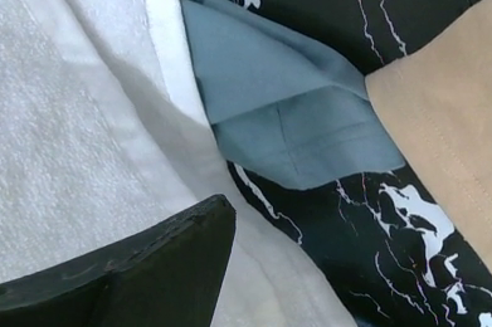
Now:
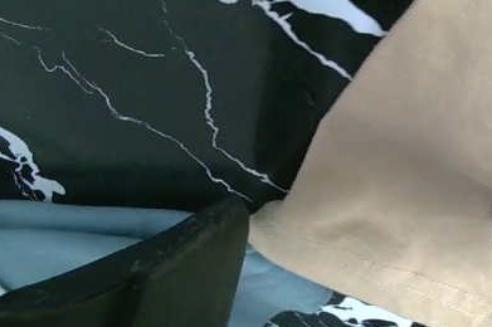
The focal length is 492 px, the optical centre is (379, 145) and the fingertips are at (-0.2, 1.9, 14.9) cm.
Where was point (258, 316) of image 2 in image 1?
[334, 169]
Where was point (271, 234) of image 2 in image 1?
[388, 81]
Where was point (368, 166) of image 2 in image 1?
[483, 61]
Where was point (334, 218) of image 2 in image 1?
[440, 92]
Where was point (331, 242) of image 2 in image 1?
[428, 111]
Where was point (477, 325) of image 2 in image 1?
out of view
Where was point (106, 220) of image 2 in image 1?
[279, 31]
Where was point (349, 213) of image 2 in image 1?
[452, 96]
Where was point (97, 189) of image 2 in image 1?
[282, 11]
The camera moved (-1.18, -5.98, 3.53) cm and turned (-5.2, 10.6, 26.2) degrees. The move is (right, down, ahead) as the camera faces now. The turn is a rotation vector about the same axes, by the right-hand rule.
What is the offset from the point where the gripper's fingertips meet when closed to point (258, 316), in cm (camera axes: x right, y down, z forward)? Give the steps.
In image 1: (334, 169)
Lens distortion: small
With the camera's turn undone = (334, 169) rotated by (5.2, -10.6, -26.2) degrees = (249, 165)
Shift in y = 165 - 316 = -151 px
Pixels from centre = 165 - 145 = 20 px
Depth = (focal length * move down - pixels from centre * move ahead) / shift = (492 * (-5.98) - 20 * 3.53) / (-151) = (-2942.16 - 70.6) / (-151) = -3012.76 / (-151) = 20.0 cm
Right of the camera = (x - centre x) * depth / focal length = (258 - 379) * 20.0 / 492 = -4.9 cm
Down from the camera = (y - centre y) * depth / focal length = (316 - 145) * 20.0 / 492 = 7.0 cm
Offset = (right, down, depth) - fingertips = (-4.9, 7.0, 20.0) - (-0.2, 1.9, 14.9) = (-4.7, 5.1, 5.1) cm
If I closed now, would that point be between the fingertips? no
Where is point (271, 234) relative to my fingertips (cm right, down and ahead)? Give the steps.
In image 1: (388, 81)
Lens distortion: small
With the camera's turn undone = (388, 81) rotated by (5.2, -10.6, -26.2) degrees = (258, 58)
Shift in y = 58 - 234 = -176 px
Pixels from centre = 58 - 145 = -87 px
Depth = (focal length * move down - pixels from centre * move ahead) / shift = (492 * (-5.98) - (-87) * 3.53) / (-176) = (-2942.16 - (-307.11)) / (-176) = -2635.05 / (-176) = 15.0 cm
Right of the camera = (x - centre x) * depth / focal length = (271 - 379) * 15.0 / 492 = -3.3 cm
Down from the camera = (y - centre y) * depth / focal length = (234 - 145) * 15.0 / 492 = 2.7 cm
Offset = (right, down, depth) - fingertips = (-3.3, 2.7, 15.0) - (-0.2, 1.9, 14.9) = (-3.1, 0.8, 0.1) cm
If I closed now, would that point be between the fingertips? maybe
